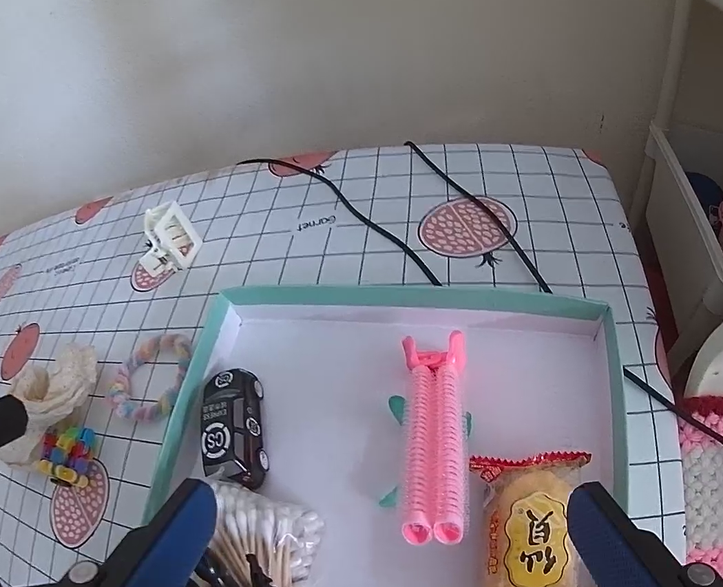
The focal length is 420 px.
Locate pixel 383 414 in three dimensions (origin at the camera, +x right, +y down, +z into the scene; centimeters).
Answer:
(1.2, 6.4, 21.6)

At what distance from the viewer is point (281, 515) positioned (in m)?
0.171

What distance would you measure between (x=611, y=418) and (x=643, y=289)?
0.111 meters

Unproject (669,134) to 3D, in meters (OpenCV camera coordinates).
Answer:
(0.303, -0.177, 0.325)

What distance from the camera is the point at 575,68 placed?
1.099 feet

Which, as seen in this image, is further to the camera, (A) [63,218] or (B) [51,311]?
(A) [63,218]

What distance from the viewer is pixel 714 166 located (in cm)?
32.2

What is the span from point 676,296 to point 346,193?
1.019 ft

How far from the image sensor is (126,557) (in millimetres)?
61

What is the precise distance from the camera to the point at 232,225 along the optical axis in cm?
35.3

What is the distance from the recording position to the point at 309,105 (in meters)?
0.433

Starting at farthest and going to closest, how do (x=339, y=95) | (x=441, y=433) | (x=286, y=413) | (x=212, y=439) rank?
1. (x=339, y=95)
2. (x=286, y=413)
3. (x=212, y=439)
4. (x=441, y=433)

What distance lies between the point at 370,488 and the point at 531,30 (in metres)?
0.401

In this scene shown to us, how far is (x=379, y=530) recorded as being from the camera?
0.179 m

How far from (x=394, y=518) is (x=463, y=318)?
4.52 inches

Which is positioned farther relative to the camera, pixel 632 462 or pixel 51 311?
pixel 51 311

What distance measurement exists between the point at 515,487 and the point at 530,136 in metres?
0.378

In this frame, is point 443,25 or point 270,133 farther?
point 270,133

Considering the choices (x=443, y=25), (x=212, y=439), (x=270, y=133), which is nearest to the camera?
(x=212, y=439)

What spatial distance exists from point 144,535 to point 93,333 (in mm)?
313

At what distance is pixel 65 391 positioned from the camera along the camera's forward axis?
23.1 cm

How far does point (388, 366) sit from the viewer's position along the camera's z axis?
23.3 cm

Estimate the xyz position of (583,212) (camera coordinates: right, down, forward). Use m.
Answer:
(0.165, -0.066, 0.285)
